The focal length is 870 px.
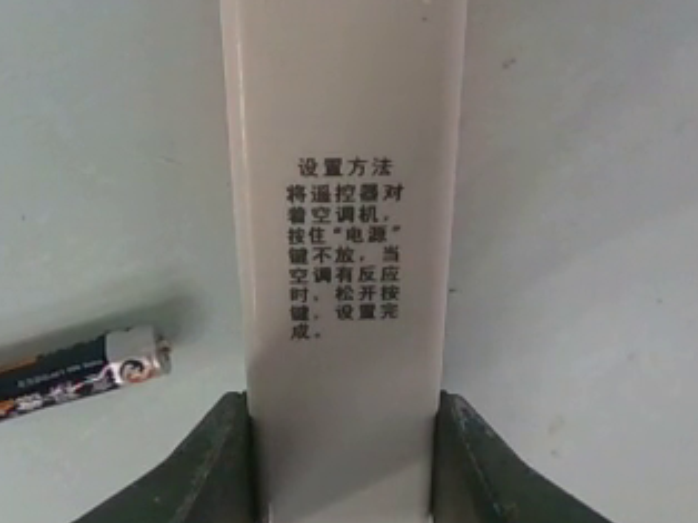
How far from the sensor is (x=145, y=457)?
167mm

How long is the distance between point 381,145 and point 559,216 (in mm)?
55

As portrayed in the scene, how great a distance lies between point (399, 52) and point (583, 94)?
0.053 meters

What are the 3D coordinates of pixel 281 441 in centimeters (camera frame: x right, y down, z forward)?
(-1.0, 2.8, 13.3)

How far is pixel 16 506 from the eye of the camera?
0.168 meters

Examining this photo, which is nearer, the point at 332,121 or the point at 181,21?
the point at 332,121

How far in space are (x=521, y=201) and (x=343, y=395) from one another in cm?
5.1

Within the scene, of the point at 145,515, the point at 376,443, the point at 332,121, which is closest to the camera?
the point at 145,515

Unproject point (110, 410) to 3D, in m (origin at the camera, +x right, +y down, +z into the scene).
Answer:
(-0.045, 0.028, 0.162)

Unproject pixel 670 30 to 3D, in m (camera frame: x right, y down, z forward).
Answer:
(0.054, -0.038, 0.147)

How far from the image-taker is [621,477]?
0.181m

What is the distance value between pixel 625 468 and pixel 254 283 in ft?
0.327

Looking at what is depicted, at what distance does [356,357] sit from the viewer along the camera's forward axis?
0.128 meters

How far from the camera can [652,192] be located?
6.19 inches

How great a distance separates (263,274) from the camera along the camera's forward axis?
0.400 feet

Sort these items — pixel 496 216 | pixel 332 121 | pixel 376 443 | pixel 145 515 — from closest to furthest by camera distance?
pixel 145 515 < pixel 332 121 < pixel 376 443 < pixel 496 216

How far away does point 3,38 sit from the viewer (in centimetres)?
13.6

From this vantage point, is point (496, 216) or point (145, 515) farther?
point (496, 216)

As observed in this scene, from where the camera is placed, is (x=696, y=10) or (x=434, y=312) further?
(x=696, y=10)

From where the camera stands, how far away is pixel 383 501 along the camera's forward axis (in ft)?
0.452

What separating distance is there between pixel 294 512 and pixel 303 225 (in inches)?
1.94

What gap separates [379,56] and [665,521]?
130 millimetres

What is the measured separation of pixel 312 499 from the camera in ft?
0.450
